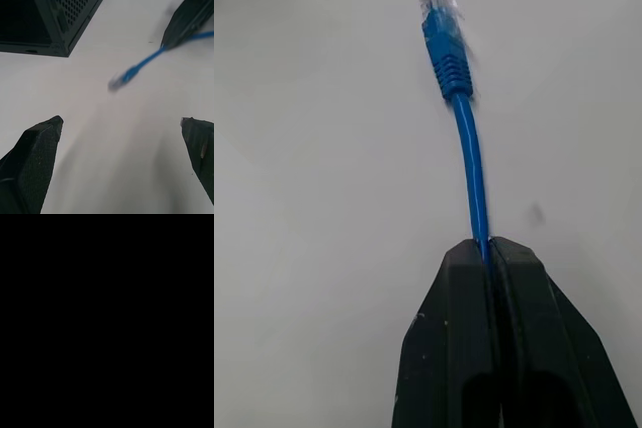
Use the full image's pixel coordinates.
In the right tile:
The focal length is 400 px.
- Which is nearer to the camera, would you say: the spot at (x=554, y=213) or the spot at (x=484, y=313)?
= spot at (x=484, y=313)
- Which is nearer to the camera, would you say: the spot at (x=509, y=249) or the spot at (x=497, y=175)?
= spot at (x=509, y=249)
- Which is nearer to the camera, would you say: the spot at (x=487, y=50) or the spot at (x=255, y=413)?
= spot at (x=255, y=413)
